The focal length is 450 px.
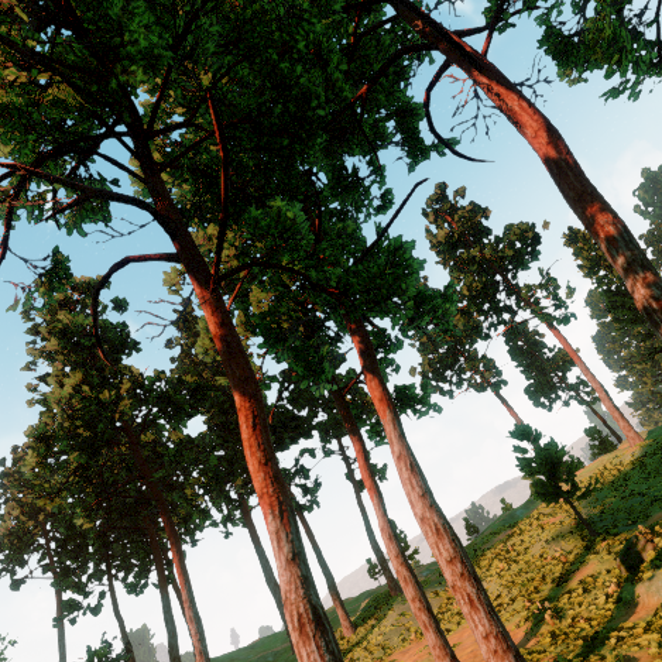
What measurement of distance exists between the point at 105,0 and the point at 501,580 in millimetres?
25223

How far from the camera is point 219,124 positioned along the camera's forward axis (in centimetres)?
614

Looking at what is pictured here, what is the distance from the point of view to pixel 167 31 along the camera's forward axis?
9988 millimetres

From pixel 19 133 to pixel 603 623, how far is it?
18.3m

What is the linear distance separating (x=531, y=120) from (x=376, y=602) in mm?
32941

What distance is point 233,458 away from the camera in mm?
32073

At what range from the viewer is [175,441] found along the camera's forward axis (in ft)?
122

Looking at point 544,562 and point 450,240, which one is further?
point 450,240

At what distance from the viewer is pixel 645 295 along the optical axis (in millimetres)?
8059

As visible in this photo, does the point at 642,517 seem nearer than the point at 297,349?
No

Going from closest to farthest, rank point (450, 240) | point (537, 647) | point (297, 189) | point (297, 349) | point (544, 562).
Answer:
point (297, 349) → point (297, 189) → point (537, 647) → point (544, 562) → point (450, 240)

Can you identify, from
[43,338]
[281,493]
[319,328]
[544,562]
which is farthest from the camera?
[43,338]

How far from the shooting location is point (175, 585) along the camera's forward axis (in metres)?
35.4

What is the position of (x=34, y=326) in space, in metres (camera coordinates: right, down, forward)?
(-18.93, -0.02, 31.37)

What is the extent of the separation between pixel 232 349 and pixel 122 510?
3644 centimetres

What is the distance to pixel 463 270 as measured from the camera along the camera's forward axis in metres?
42.7

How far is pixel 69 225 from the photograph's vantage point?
28.4 ft

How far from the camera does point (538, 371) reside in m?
56.0

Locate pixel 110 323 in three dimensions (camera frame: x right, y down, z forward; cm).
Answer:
(-1483, -24, 3265)

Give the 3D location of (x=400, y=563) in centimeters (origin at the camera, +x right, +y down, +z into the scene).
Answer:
(233, 784, 1428)

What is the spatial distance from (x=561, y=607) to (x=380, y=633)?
12.3m

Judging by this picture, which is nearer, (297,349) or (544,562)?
(297,349)

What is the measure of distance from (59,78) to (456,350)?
51.5m
